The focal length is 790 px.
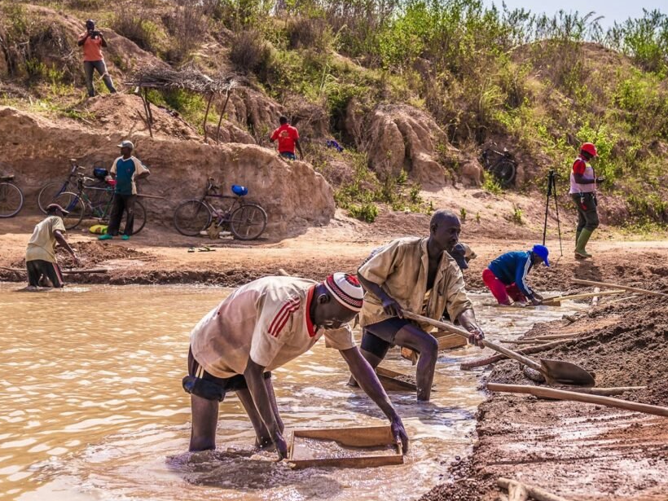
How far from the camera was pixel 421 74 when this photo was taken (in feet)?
72.4

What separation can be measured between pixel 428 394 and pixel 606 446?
5.71 feet

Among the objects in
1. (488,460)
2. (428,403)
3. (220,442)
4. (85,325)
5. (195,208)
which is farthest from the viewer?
(195,208)

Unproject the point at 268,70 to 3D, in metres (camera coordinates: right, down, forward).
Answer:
(-1.72, -4.73, 20.85)

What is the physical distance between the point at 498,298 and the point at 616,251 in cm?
431

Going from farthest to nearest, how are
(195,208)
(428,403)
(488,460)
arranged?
(195,208)
(428,403)
(488,460)

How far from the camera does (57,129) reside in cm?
1460

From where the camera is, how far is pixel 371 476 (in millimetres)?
3938

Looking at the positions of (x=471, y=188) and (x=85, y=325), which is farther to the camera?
(x=471, y=188)

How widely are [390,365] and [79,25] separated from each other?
14585 millimetres

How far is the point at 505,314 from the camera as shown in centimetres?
943

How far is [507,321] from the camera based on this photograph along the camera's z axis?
8.91 metres

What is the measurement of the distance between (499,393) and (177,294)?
5.89 m

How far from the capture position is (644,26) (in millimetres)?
26617

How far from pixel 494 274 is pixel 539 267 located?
2.75m

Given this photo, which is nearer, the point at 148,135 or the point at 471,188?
the point at 148,135

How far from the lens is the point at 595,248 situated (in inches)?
520

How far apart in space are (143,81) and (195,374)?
12222 mm

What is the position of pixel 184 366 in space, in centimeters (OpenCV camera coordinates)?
(-121, 95, 652)

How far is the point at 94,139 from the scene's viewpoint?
1477 cm

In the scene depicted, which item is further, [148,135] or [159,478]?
[148,135]

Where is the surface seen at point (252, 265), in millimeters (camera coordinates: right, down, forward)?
(-1188, 215, 11721)

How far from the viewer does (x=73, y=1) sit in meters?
20.7
